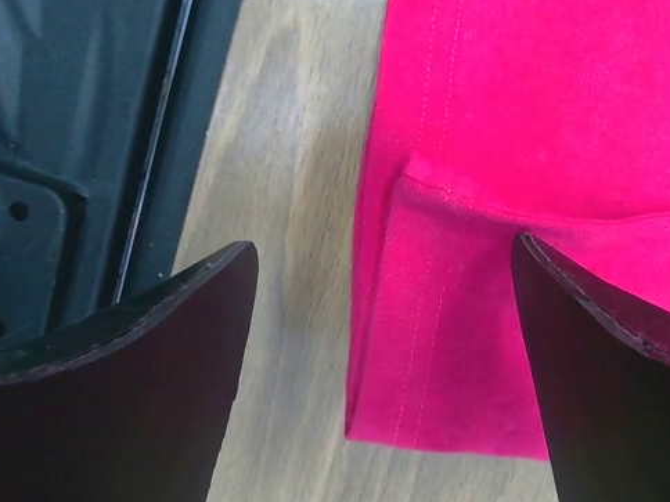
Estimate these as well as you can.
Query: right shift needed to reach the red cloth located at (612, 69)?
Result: Yes.
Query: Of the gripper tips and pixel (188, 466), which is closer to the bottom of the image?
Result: Pixel (188, 466).
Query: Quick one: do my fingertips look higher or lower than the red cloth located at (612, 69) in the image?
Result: Lower.
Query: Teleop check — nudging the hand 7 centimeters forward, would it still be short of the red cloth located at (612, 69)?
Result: No.
